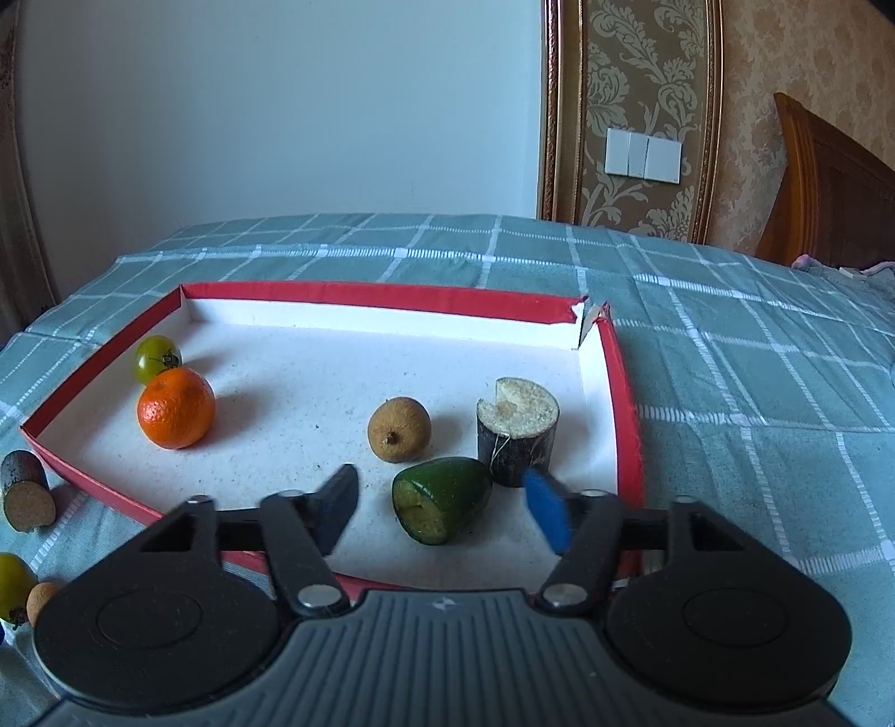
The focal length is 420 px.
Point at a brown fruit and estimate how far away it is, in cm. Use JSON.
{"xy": [399, 430], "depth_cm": 17.9}
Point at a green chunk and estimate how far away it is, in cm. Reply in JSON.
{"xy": [436, 498], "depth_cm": 14.3}
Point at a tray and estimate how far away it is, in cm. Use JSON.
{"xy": [300, 362], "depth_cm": 25.4}
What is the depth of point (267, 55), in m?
0.577
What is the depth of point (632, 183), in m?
0.697
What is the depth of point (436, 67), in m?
0.628
